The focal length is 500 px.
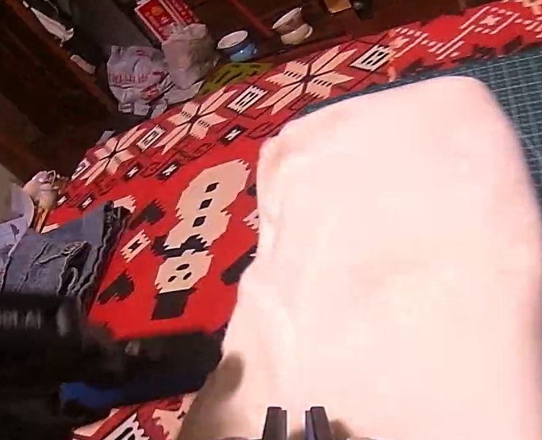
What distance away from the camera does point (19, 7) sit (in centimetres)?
175.8

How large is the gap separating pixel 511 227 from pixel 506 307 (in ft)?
0.118

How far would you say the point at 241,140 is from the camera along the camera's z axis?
41.8 centimetres

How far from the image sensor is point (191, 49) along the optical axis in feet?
6.320

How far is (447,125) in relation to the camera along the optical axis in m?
0.221

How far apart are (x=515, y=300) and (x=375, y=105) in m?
0.127

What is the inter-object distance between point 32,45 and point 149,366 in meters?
2.357

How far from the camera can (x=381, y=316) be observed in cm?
17.9

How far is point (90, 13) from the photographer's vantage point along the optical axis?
2229 mm

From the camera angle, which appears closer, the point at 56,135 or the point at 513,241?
the point at 513,241

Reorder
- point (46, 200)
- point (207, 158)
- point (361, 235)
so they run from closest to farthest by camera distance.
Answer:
point (361, 235), point (207, 158), point (46, 200)

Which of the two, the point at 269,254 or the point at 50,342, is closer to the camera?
the point at 50,342

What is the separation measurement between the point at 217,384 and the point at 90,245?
0.261 meters

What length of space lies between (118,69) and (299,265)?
2.134 metres

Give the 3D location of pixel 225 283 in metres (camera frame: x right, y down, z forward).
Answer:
(-0.029, 0.040, 0.312)

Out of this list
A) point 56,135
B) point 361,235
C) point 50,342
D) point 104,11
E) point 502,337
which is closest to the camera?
point 50,342

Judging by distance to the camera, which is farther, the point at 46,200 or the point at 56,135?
the point at 56,135

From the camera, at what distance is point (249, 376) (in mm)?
189

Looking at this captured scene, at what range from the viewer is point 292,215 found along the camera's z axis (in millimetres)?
232

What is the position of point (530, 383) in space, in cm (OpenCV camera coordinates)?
(8.5, 5.1, 14.0)

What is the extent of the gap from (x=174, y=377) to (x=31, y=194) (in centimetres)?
149.5

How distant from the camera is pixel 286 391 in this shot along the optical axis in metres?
0.173

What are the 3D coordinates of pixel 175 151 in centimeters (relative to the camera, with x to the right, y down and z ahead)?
(-9.2, -6.7, 47.5)
